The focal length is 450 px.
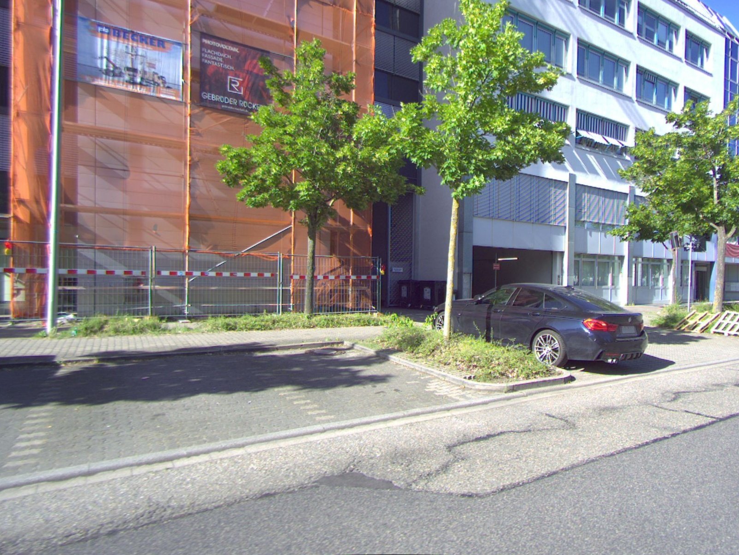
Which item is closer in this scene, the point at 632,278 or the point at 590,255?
the point at 590,255

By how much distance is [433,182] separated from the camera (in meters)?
21.3

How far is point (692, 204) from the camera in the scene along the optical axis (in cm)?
1457

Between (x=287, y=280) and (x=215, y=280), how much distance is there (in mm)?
2416

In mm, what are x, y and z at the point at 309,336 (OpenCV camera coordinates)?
(-1253, 1190, 9631)

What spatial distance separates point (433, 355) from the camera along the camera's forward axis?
300 inches

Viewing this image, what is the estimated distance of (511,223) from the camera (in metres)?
21.4

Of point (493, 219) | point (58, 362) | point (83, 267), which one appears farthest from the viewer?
point (493, 219)

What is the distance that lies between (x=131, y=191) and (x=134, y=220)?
2.63 ft

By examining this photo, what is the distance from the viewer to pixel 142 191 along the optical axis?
44.9ft

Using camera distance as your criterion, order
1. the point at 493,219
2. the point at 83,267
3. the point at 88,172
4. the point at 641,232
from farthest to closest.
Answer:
the point at 641,232
the point at 493,219
the point at 88,172
the point at 83,267

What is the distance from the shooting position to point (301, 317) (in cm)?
1199

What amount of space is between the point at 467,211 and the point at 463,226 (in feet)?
2.10

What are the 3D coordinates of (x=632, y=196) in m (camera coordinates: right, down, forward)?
(15.51, -4.60, 26.05)

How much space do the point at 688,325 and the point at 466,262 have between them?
28.2 feet

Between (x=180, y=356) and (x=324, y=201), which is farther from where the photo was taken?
(x=324, y=201)

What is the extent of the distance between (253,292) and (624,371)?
37.6ft

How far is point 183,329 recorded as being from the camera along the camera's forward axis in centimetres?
1023

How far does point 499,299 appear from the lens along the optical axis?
9.45m

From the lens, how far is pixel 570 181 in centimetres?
2317

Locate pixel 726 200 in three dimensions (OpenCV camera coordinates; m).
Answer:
(11.04, -2.27, 13.47)

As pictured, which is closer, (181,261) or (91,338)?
(91,338)

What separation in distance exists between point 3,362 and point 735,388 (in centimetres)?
1067
